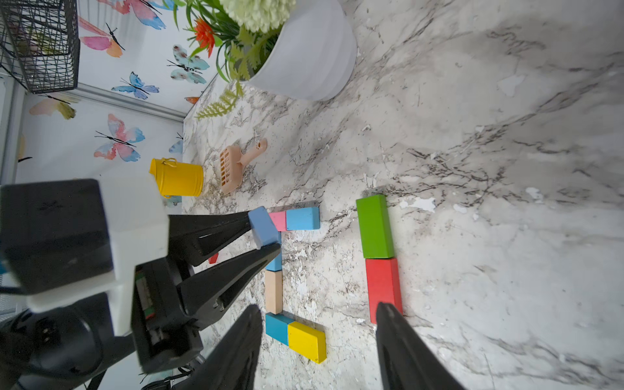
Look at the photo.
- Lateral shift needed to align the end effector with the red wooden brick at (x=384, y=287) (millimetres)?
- right 69mm
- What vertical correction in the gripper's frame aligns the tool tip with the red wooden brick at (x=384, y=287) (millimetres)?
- down 86mm
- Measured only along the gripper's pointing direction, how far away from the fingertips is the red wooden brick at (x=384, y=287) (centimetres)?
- 9.2cm
